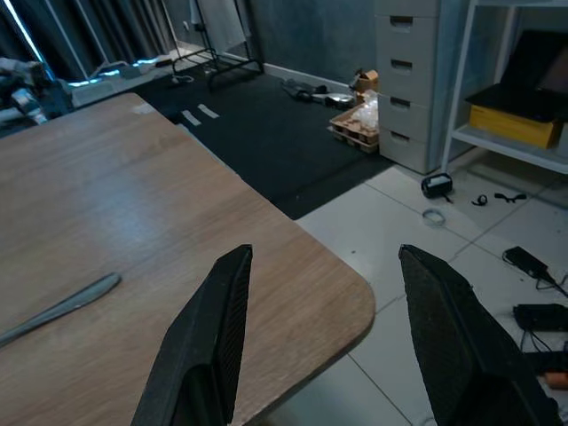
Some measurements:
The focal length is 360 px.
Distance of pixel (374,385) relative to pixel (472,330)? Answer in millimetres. approx 805 mm
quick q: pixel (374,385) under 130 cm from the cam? yep
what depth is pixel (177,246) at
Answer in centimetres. About 26.0 cm from the camera.
